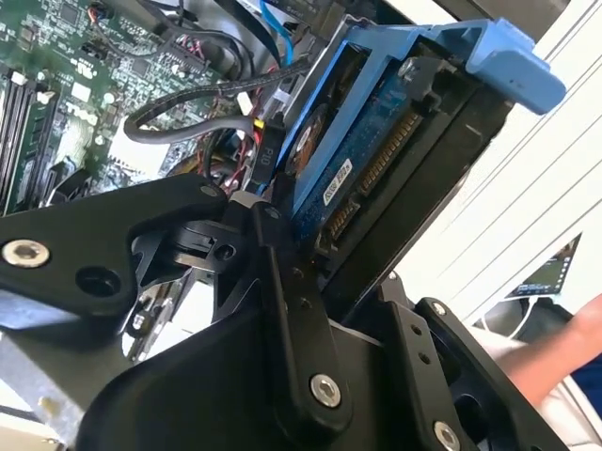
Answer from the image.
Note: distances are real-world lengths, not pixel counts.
What's the straight distance from the spot at pixel (216,364) over to the spot at pixel (198,50)? Answer: Approximately 11.3in.
What's the camera depth reading for the spot at pixel (216,364)? Answer: Roughly 2.8in from the viewpoint.
I'd like the distance from the camera to the spot at pixel (270,128). Answer: That's 5.2in.
what is distance between the spot at pixel (270,128) and the spot at pixel (487,17) Answer: Best guess: 4.2in.
